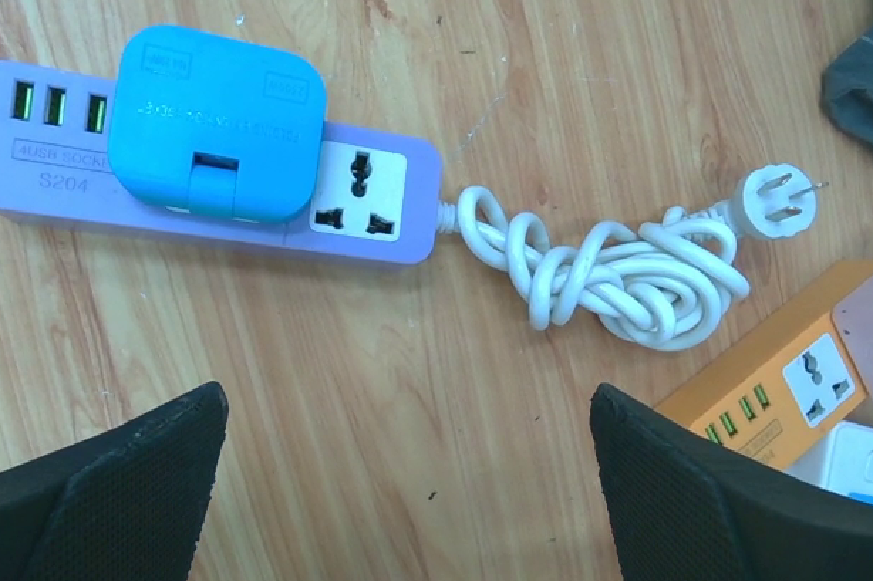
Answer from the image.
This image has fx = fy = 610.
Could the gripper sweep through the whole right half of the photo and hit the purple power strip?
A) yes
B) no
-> B) no
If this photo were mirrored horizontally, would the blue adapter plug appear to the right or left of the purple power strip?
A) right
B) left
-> B) left
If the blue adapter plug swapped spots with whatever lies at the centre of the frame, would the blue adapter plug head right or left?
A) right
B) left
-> A) right
